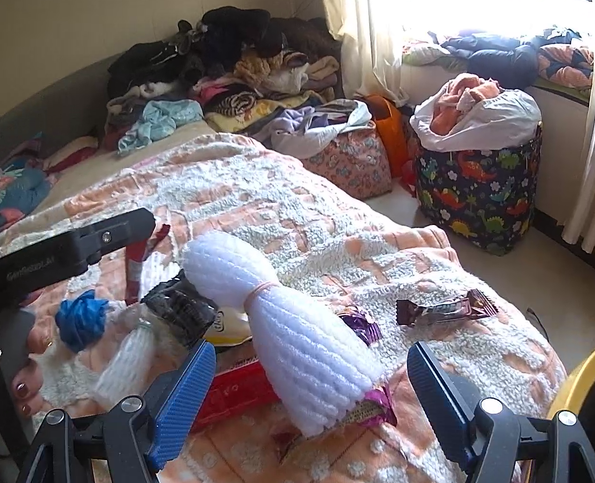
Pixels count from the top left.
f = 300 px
Q1. Can you measure the white foam sleeve @ (285, 333) to the blue bag @ (81, 319) in centimetres? Round it.
A1. 20

Q2. For this image, is the brown candy wrapper @ (448, 310) less than 30 cm away from the camera?
A2. Yep.

Q3. distance from camera to point (516, 76) in centimetres? Round it.
A3. 81

Q4. please estimate depth for the blue bag @ (81, 319)
Give it in centimetres. Round it.
A4. 21

Q5. Roughly how much farther back than the white foam sleeve @ (285, 333) is the dinosaur-print hamper @ (482, 190) in centimetres? Round it.
A5. 71

Q6. From this vantage point, how far off is point (506, 412) in centimetres? Round it.
A6. 6

Q7. At what distance from the camera does point (93, 252) appear in centimetres? Round it.
A7. 13

Q8. Work out how far point (339, 226) is from the camera's viewpoint. Give it in centimetres. Round it.
A8. 31

